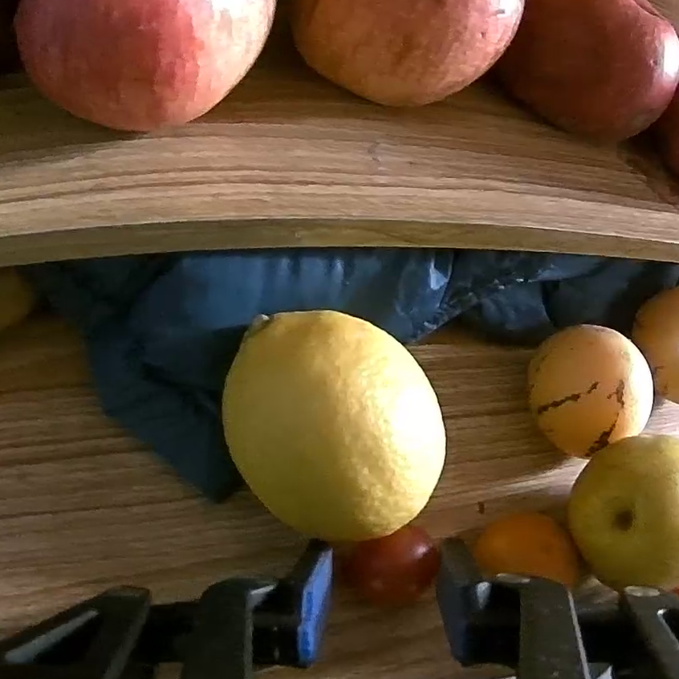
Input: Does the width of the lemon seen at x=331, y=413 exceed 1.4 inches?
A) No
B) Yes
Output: B
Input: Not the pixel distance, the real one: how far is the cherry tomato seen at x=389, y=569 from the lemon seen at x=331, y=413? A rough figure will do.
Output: 2 inches
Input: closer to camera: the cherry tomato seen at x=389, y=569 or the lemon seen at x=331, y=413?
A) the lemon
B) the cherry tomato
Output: A
